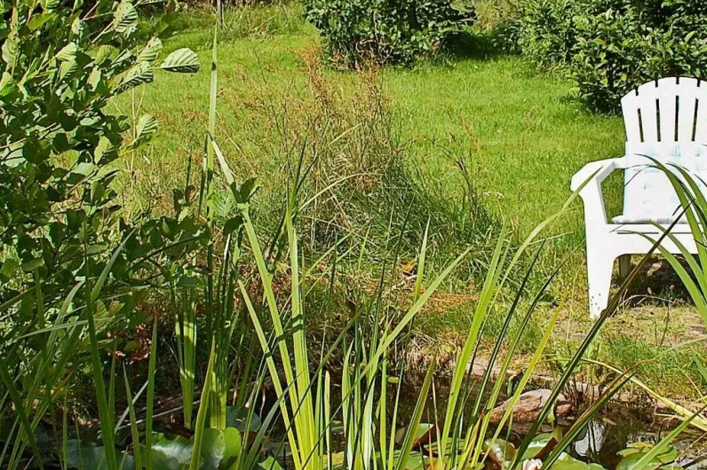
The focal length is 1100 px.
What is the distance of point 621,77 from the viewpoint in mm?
8520

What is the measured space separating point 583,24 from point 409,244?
465 cm

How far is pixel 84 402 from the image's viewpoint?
10.4 ft

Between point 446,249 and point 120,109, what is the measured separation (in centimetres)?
306

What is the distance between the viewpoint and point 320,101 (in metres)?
4.91

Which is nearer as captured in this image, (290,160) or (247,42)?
(290,160)

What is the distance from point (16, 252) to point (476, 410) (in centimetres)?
98

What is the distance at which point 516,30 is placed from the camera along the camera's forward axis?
1268cm

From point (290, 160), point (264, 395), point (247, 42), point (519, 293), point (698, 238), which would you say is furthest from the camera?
point (247, 42)

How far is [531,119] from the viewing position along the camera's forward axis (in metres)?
8.63

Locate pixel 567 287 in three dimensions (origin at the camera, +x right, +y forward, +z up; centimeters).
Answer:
(88, 451, -22)

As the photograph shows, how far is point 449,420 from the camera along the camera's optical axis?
2038mm

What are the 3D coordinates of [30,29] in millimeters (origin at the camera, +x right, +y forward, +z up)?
(-599, 2085, 383)

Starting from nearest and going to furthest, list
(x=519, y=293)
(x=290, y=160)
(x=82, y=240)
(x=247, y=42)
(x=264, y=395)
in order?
(x=519, y=293)
(x=82, y=240)
(x=264, y=395)
(x=290, y=160)
(x=247, y=42)

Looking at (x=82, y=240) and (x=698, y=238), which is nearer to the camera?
(x=82, y=240)

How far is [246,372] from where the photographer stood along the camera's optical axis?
1966 millimetres

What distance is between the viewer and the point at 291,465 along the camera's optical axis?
2699 millimetres

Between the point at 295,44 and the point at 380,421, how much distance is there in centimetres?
1103

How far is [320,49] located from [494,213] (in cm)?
408

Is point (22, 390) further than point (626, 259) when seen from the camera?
No

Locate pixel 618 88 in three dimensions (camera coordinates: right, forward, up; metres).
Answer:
(2.10, 8.59, 1.16)

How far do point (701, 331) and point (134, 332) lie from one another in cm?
212

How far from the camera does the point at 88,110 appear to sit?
2276 mm
